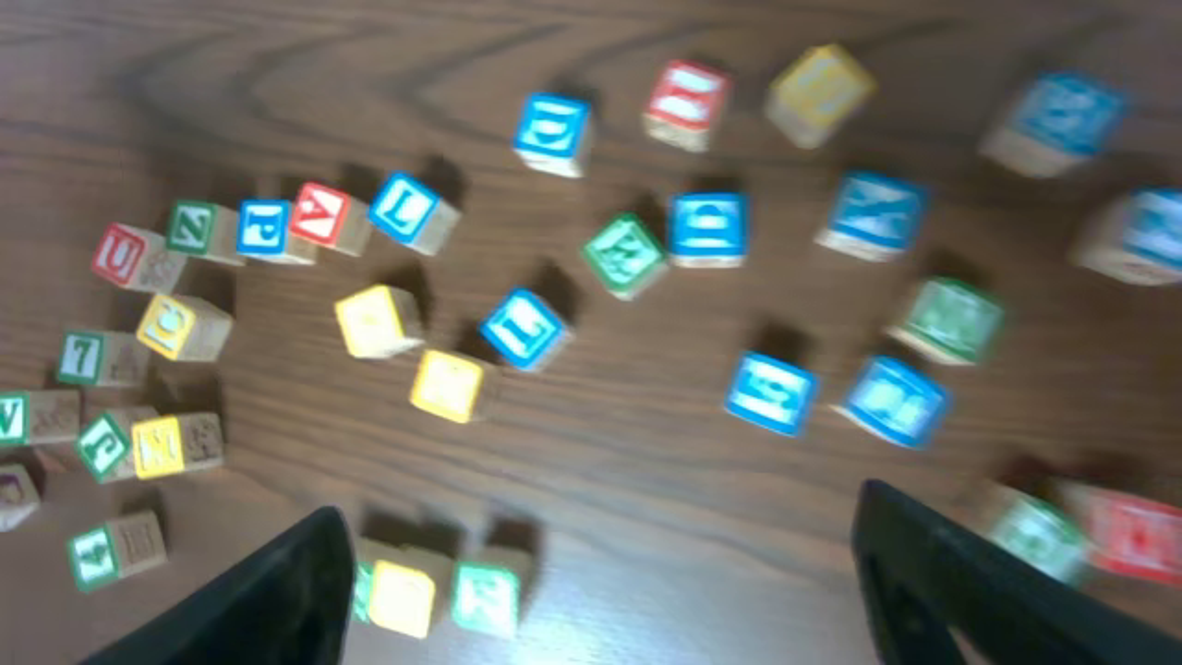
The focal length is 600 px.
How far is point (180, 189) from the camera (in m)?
0.375
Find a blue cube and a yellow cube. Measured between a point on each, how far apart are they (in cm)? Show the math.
Blue cube: at (772, 386), depth ~ 27.3 cm
Yellow cube: at (822, 89), depth ~ 27.9 cm
Gap across the image ~ 14.1 cm
Depth gap = 27.9 - 27.3 = 0.6 cm
Distance = sqrt(gap across the image**2 + depth gap**2) = sqrt(14.1**2 + 0.6**2) = 14.1 cm
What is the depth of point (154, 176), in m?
0.380
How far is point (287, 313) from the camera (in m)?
0.355
